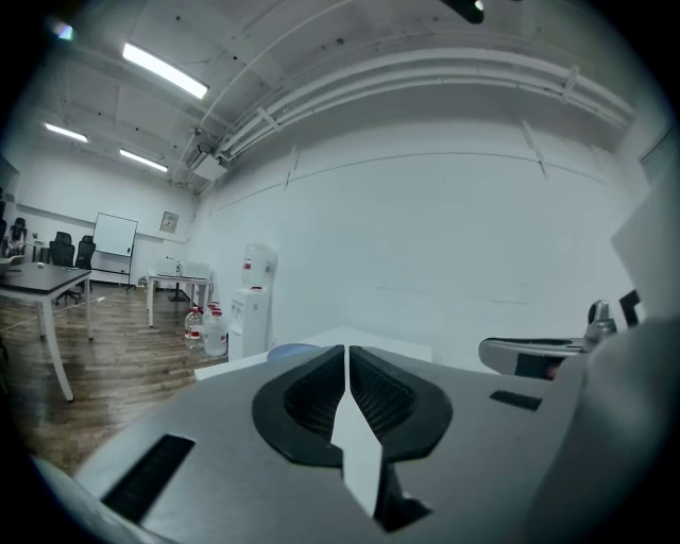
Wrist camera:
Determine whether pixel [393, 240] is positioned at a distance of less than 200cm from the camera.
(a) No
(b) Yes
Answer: (b)
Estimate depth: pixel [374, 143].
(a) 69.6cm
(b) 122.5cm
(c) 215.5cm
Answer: (b)
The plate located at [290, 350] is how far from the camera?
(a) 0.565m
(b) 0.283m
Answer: (a)
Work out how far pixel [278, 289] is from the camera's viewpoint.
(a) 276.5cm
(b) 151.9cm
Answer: (b)
